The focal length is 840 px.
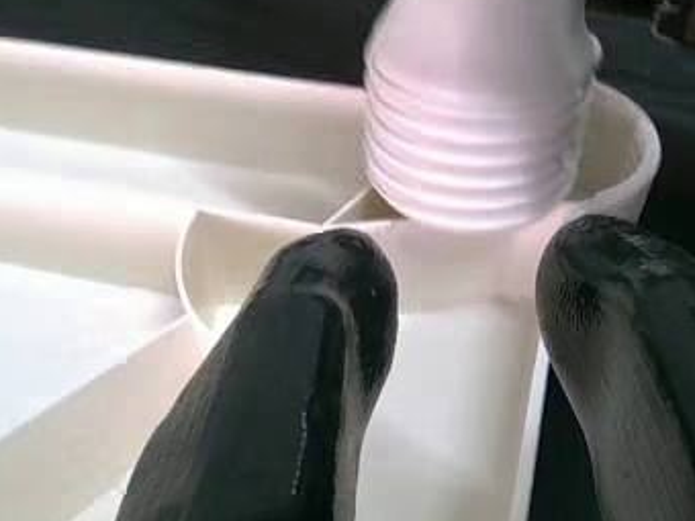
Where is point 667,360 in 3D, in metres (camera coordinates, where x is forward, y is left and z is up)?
(0.067, -0.026, -0.008)

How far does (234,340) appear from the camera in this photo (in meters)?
0.073

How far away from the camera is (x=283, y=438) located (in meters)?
0.064

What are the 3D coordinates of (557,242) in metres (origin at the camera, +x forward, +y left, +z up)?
(0.093, -0.024, 0.002)

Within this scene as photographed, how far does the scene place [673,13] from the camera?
111mm

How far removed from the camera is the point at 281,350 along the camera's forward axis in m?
0.071

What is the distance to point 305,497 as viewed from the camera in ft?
0.203

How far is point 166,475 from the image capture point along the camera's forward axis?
0.212 feet

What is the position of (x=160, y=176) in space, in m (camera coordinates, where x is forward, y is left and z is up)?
(0.205, 0.045, 0.020)

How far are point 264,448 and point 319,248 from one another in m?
0.031

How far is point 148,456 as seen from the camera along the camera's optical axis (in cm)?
6.9

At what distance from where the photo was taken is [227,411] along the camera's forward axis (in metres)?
0.066

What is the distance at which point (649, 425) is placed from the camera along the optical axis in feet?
0.221
